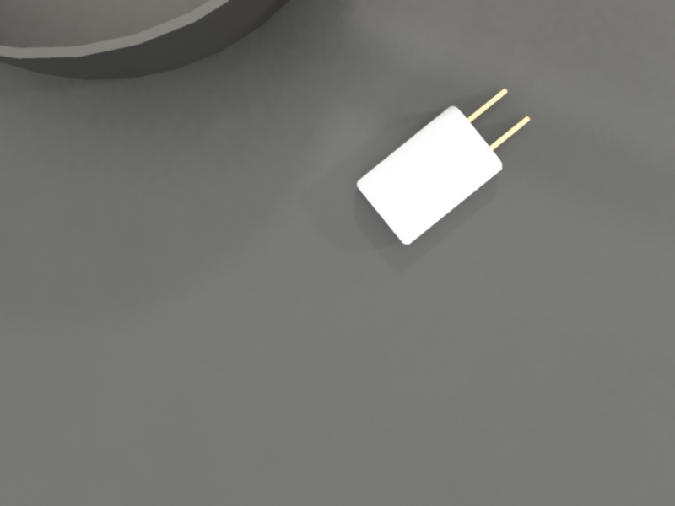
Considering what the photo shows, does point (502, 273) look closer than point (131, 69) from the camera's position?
No

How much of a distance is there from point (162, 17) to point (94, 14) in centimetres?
2.4

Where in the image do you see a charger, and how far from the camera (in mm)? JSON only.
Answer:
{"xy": [432, 172], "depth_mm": 546}

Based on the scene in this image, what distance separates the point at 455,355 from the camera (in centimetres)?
56.6

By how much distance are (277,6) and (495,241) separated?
0.380 feet

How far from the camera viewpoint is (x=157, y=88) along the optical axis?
56.3cm

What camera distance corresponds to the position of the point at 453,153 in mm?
545

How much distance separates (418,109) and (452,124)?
0.073 feet

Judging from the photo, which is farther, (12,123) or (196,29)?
(12,123)

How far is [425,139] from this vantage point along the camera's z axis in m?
0.546

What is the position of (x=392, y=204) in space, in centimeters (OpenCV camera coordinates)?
(1.9, -1.7, 54.6)

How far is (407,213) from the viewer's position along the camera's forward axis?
1.792 feet

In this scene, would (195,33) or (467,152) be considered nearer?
(195,33)

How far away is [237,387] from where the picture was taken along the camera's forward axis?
0.567m

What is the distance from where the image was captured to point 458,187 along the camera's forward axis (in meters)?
0.546

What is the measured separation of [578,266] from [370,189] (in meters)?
0.083

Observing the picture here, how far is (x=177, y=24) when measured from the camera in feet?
1.469

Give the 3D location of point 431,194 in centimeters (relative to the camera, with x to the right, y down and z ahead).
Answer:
(3.3, -2.1, 54.6)
